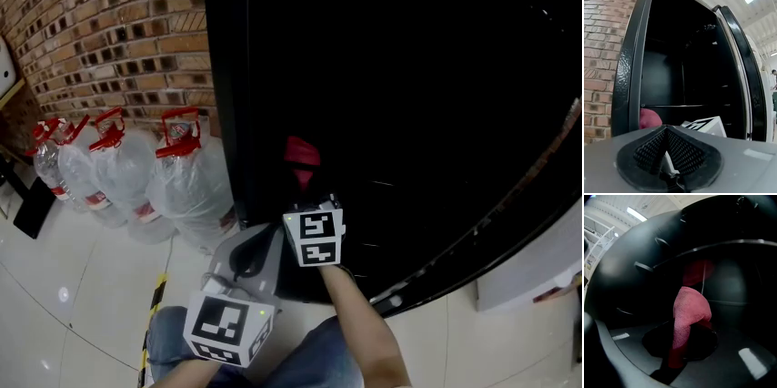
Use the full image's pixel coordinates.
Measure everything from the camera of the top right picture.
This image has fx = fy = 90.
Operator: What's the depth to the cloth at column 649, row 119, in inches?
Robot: 9.1 inches
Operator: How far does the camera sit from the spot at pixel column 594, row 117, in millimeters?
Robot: 320 millimeters
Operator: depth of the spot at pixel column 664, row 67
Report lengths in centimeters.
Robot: 48.7 centimeters
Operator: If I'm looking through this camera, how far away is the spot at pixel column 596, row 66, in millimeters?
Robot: 327 millimeters
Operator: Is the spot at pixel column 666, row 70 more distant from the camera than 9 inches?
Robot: yep
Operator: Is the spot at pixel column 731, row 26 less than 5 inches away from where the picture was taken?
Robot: nope
